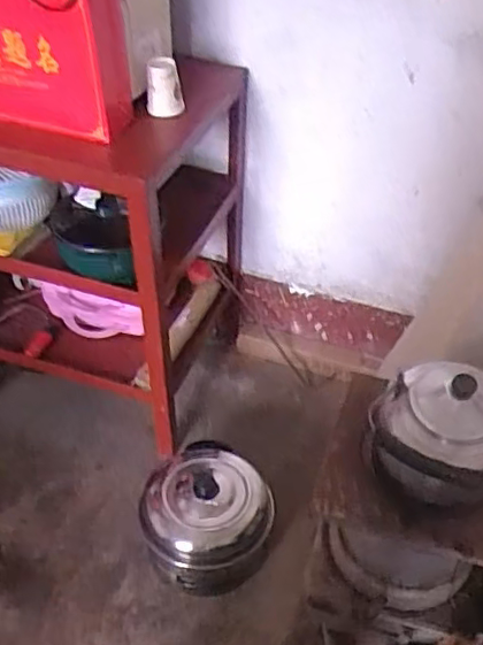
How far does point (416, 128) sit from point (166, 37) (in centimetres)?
51.0

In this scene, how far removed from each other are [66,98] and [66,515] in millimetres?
942

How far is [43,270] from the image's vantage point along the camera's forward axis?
147.9 centimetres

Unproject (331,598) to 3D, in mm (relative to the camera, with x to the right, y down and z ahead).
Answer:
(178, 545, 1336)

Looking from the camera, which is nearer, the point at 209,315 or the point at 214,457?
the point at 214,457

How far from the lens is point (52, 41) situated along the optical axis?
1256 millimetres

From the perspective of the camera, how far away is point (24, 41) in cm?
126.7

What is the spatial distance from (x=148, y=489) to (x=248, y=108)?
86.8cm

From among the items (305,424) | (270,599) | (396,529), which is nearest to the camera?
(396,529)

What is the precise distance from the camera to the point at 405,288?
170.9 centimetres

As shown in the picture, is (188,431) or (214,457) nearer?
(214,457)

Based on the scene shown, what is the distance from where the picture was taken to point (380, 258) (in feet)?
5.57

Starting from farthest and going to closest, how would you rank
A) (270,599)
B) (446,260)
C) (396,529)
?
(446,260), (270,599), (396,529)

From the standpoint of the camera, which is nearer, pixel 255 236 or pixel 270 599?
pixel 270 599

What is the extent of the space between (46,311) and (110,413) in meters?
0.30

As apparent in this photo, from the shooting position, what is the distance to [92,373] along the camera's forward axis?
5.412 feet

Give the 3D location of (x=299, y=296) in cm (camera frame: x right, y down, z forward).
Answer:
(15.2, -6.4, 185.6)

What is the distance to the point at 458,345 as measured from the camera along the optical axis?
52.48 inches

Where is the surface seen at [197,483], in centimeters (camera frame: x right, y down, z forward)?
(-9.1, 33.3, 143.6)

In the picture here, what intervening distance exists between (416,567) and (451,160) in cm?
81.6

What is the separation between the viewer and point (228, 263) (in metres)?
1.85

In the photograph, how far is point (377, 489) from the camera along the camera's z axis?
1.14 m

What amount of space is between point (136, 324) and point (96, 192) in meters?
0.38
